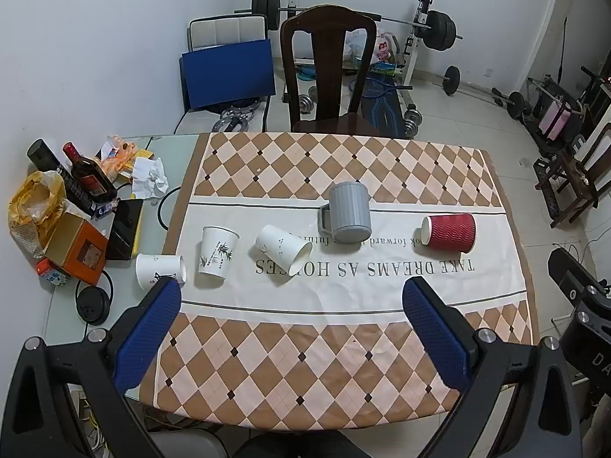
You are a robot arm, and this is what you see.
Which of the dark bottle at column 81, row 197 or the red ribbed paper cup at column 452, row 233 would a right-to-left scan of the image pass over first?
The red ribbed paper cup.
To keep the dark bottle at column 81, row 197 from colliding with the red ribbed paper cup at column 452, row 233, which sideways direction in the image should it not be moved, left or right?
Right.
